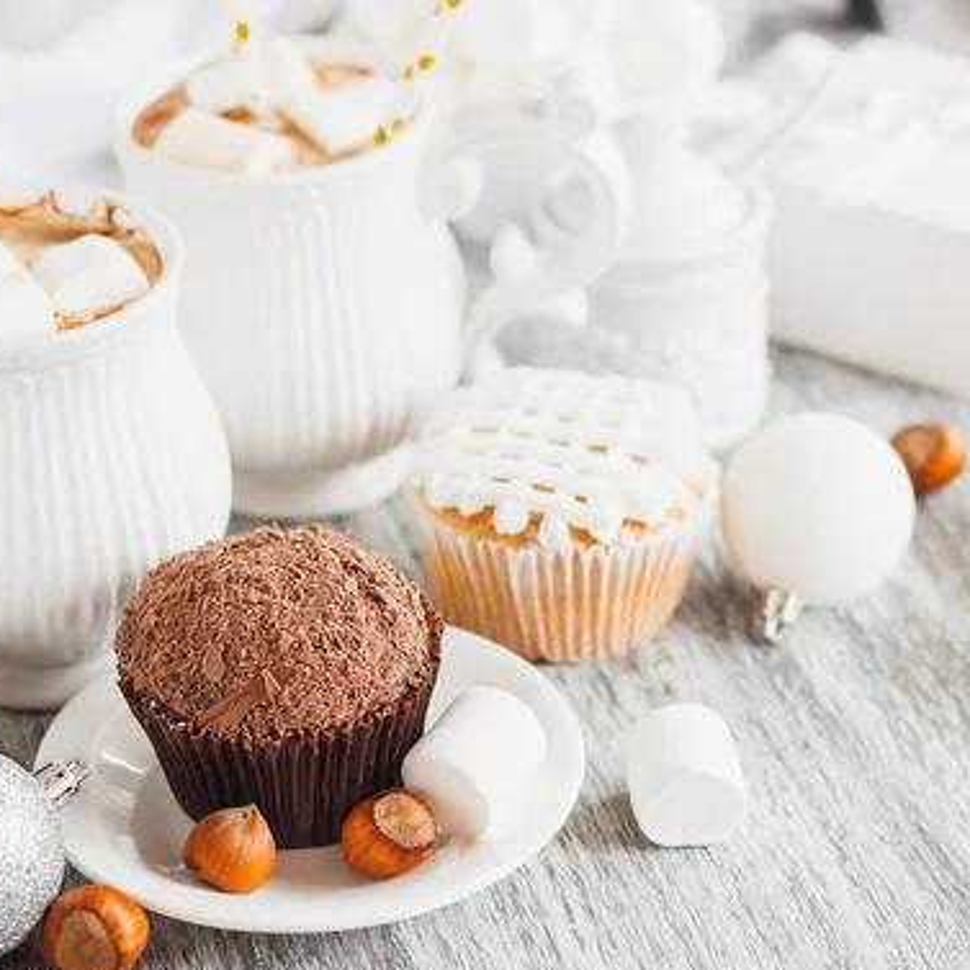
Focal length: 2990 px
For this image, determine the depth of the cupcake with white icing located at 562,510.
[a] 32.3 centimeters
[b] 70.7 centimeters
[b] 70.7 centimeters
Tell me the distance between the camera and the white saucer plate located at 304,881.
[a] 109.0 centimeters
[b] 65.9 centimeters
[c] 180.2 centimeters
[b] 65.9 centimeters
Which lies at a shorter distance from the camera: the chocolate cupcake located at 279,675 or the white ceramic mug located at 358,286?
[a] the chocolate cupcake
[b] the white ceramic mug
[a] the chocolate cupcake
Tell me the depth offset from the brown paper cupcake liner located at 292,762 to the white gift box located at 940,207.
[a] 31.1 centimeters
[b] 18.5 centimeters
[b] 18.5 centimeters
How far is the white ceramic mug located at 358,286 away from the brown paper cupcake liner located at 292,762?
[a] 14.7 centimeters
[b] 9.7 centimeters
[a] 14.7 centimeters
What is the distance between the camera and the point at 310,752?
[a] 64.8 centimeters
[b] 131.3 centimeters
[a] 64.8 centimeters
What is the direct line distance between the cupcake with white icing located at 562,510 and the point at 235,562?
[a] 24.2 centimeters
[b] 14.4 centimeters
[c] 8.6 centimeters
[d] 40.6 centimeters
[c] 8.6 centimeters
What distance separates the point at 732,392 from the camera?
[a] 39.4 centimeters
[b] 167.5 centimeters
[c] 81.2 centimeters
[c] 81.2 centimeters
